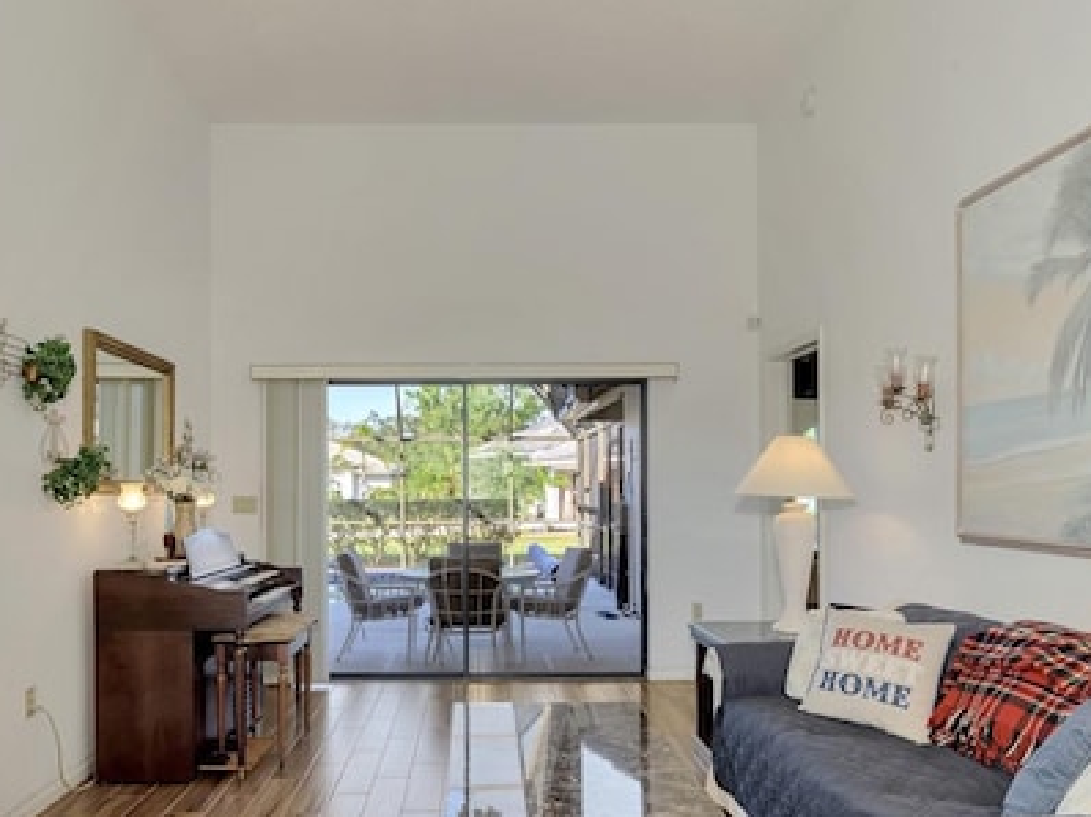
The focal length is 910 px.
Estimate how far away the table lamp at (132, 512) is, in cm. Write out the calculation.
Endpoints: (132, 480), (132, 562)
Actual span ≈ 38.9 cm
Span in the image = 562 − 480 = 82 px
Depth = focal length × actual span ÷ span in the image = 910 × 38.9 ÷ 82 = 431.7 cm
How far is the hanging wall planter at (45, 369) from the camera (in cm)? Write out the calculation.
Endpoints: (47, 337), (47, 408)
Actual span ≈ 28.0 cm
Span in the image = 408 − 337 = 71 px
Depth = focal length × actual span ÷ span in the image = 910 × 28.0 ÷ 71 = 358.9 cm
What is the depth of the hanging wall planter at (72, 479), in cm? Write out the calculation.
Endpoints: (42, 475), (110, 475)
Actual span ≈ 28.1 cm
Span in the image = 110 − 42 = 68 px
Depth = focal length × actual span ÷ span in the image = 910 × 28.1 ÷ 68 = 376.0 cm
